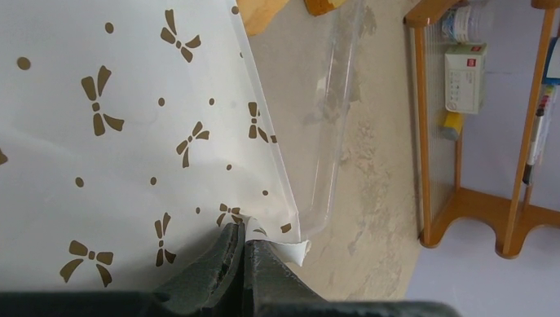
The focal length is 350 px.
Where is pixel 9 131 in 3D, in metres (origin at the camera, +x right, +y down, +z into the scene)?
(-0.082, -0.008, 0.102)

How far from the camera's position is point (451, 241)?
80.1cm

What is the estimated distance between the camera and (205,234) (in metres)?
0.14

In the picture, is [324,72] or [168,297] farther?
[324,72]

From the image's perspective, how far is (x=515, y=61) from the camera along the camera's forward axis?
67.7cm

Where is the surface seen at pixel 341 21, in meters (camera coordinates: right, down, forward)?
(0.067, -0.148, 0.389)

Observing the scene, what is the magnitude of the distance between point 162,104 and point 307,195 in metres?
0.30

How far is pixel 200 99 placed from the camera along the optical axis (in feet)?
0.45

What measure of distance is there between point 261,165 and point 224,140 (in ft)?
0.06

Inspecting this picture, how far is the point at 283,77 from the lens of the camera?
1.107 feet

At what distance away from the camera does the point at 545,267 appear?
0.69m

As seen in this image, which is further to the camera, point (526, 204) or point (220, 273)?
point (526, 204)

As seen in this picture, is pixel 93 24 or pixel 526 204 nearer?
pixel 93 24

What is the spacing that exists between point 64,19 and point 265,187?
0.09m

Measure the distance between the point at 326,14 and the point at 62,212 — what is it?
32.7cm

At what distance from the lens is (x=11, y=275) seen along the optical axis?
0.330 ft

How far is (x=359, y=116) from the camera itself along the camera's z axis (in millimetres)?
462

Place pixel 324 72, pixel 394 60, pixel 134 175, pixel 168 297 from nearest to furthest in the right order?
pixel 168 297
pixel 134 175
pixel 324 72
pixel 394 60

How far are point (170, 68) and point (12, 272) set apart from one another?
0.08 metres

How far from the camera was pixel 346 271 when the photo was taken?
0.54 metres

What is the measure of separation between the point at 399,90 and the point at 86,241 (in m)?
0.50

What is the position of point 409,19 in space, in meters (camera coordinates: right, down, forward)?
(0.176, -0.189, 0.491)

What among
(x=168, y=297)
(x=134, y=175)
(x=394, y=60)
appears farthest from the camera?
(x=394, y=60)
